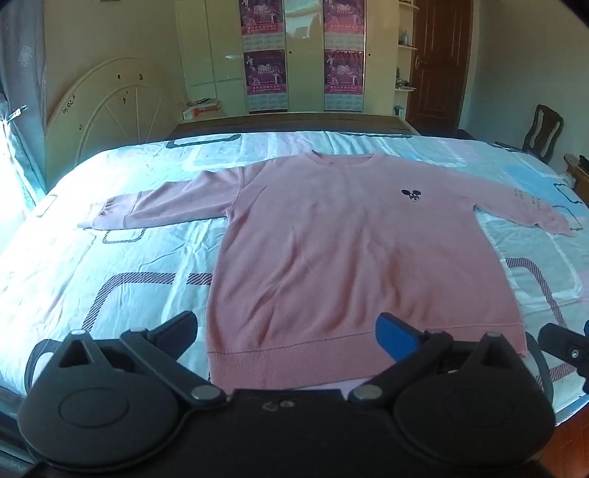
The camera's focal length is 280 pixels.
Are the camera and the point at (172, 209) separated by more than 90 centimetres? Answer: nope
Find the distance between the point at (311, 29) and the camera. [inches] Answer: 75.1 inches
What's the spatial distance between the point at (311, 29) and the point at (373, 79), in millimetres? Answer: 791 millimetres
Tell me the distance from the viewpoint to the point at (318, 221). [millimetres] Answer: 481 millimetres
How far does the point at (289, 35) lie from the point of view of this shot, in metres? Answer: 1.952 metres
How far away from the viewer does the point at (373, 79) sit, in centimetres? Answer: 225.4 centimetres
